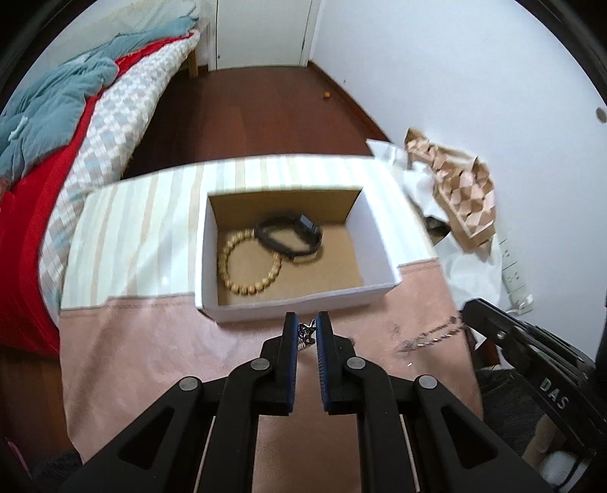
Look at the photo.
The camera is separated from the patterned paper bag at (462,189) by 0.633 meters.
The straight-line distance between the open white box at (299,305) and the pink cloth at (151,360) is 0.177 meters.
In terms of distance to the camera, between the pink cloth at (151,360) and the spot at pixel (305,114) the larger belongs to the spot at pixel (305,114).
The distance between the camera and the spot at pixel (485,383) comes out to 0.252 meters.
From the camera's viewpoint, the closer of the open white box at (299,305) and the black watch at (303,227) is the open white box.
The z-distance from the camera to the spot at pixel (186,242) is 0.262 meters.
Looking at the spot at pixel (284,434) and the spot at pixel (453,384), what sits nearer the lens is the spot at pixel (284,434).
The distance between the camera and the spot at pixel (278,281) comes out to 0.261 meters.
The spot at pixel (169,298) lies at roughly 0.230 meters from the camera.
